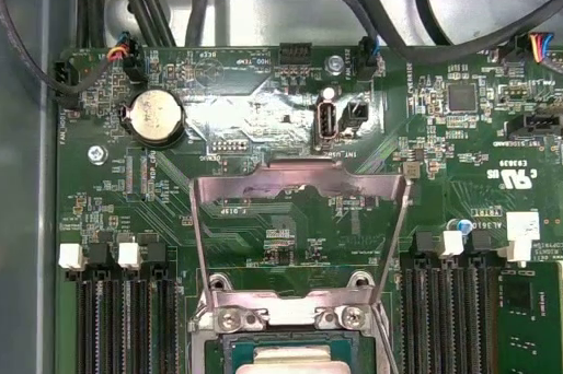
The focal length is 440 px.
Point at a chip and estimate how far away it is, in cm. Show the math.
Pixel: (461, 92)
Edge pixels: (448, 97), (477, 97)
Apparent size = 477 - 448 = 29 px
True size: about 1.2 cm
Distance = focal length * true size / apparent size = 440 * 1.2 / 29 = 18.2 cm
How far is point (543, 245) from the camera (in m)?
0.172
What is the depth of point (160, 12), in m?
0.186
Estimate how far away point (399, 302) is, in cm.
16.8
